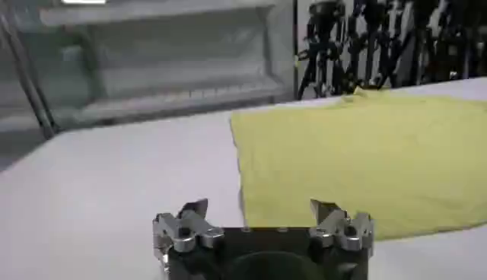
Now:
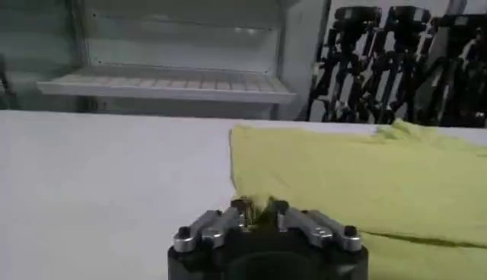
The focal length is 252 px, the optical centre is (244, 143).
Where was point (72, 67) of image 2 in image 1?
[93, 97]
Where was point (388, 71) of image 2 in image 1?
[365, 51]
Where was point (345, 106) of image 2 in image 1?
[331, 88]
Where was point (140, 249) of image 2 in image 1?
[184, 182]
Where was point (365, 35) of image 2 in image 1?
[336, 24]
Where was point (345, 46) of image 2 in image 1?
[322, 36]
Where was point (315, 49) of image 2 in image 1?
[292, 44]
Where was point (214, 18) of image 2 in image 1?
[204, 34]
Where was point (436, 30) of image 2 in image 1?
[403, 5]
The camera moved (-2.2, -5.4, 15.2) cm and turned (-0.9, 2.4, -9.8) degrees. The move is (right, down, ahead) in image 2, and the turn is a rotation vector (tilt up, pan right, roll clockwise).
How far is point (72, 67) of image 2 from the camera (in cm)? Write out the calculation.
Same point in image 1: (93, 97)
Lens distortion: small
Without the rotation = (93, 97) rotated by (0.9, -2.4, 9.8) degrees = (89, 65)
Disparity in x = 89 - 72 = 17 px
Pixels from centre = 89 - 244 = -155 px
Depth = (focal length * move right - pixels from centre * move ahead) / disparity = (252 * (-2.2) - (-155) * 15.2) / 17 = (-554.4 - (-2356)) / 17 = 1801.6 / 17 = 106.0 cm
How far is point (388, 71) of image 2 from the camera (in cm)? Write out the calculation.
Same point in image 1: (365, 51)
Lens distortion: small
Without the rotation = (365, 51) rotated by (0.9, -2.4, 9.8) degrees = (367, 69)
Disparity in x = 367 - 388 = -21 px
Pixels from centre = 367 - 244 = 123 px
Depth = (focal length * move right - pixels from centre * move ahead) / disparity = (252 * (-2.2) - 123 * 15.2) / (-21) = (-554.4 - 1869.6) / (-21) = -2424 / (-21) = 115.4 cm
